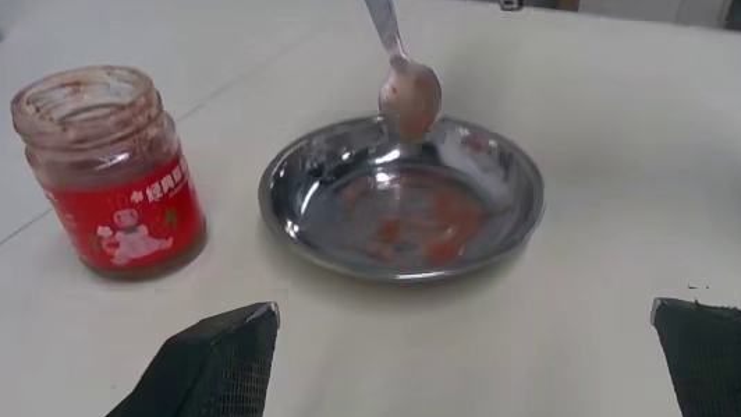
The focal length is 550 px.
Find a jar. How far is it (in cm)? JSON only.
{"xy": [113, 169], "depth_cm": 22.2}
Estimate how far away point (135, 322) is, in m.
0.237
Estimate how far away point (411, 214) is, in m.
0.287
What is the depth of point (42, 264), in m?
0.263
